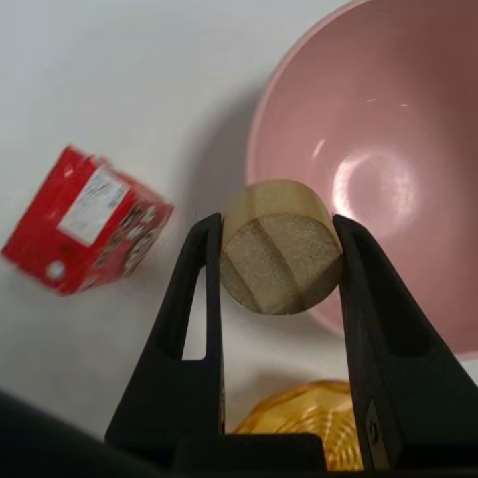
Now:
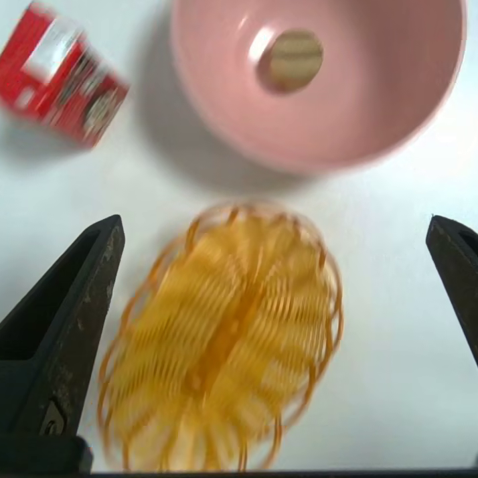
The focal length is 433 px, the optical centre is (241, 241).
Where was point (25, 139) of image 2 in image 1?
hidden
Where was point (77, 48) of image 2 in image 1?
[127, 202]
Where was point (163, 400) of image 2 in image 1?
out of view
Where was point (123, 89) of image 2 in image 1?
[168, 214]
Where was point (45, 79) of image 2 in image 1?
[84, 245]
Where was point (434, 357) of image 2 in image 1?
out of view
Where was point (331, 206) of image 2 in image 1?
hidden
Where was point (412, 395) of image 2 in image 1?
out of view
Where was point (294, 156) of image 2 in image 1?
hidden
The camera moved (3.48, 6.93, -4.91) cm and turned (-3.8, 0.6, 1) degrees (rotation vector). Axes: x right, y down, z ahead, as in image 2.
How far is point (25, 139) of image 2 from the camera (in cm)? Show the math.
Match in image 1: hidden, so can't triangulate
Depth ≈ 29.5 cm
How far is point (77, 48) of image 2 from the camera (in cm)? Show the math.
Match in image 1: (127, 202)
Lens distortion: small
With the camera's turn undone = (127, 202) rotated by (3.8, -0.6, -1) degrees = (120, 175)
Shift in y = 175 - 48 = 127 px
Pixels from centre = 175 - 241 = -66 px
Depth = (focal length × move down - pixels from centre × move ahead) / shift = (433 × 6.93 - (-66) × (-4.91)) / 127 = (3000.69 - 324.06) / 127 = 2676.63 / 127 = 21.1 cm
